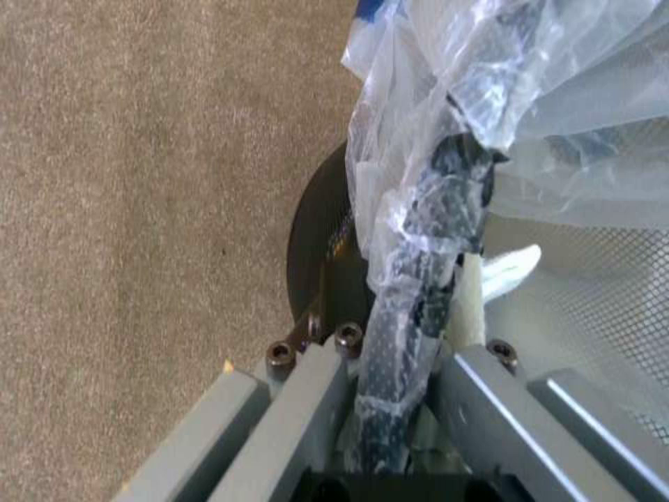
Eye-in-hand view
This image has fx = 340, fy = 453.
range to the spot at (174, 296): 33.2 cm
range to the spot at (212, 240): 34.5 cm
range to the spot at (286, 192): 37.4 cm
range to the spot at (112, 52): 31.2 cm
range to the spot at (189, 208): 33.7 cm
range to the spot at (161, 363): 32.7 cm
